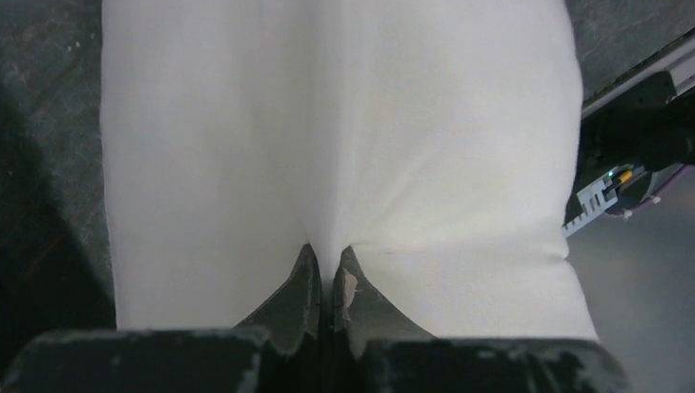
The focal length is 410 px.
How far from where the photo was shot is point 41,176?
1.115ft

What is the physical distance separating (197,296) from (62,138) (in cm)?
26.7

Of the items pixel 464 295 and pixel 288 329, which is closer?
pixel 288 329

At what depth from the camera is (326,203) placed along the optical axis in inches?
5.86

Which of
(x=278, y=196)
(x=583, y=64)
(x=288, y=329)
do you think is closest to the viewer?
(x=288, y=329)

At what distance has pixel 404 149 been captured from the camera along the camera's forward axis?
15.9 cm

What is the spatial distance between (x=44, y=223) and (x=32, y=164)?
0.05 m

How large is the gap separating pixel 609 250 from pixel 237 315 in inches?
20.70

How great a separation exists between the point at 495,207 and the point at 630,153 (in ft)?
1.20

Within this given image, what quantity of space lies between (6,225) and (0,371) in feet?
0.47

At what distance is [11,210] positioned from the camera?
1.110 ft

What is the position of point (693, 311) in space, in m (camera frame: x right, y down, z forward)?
(0.490, 0.163, 0.588)

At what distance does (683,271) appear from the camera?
1.868 ft

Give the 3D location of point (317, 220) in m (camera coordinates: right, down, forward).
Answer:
(-0.011, 0.009, 0.150)

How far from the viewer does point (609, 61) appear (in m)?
0.48

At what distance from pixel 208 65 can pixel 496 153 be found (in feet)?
0.40

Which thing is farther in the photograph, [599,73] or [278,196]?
[599,73]

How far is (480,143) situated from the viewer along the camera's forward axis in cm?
16.7

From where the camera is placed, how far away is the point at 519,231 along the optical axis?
0.574ft

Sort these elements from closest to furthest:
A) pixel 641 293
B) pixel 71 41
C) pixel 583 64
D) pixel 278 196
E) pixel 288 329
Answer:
pixel 288 329, pixel 278 196, pixel 71 41, pixel 583 64, pixel 641 293

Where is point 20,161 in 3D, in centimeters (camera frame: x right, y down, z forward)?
(-27.7, -3.0, 33.4)

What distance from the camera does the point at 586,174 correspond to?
0.48 metres
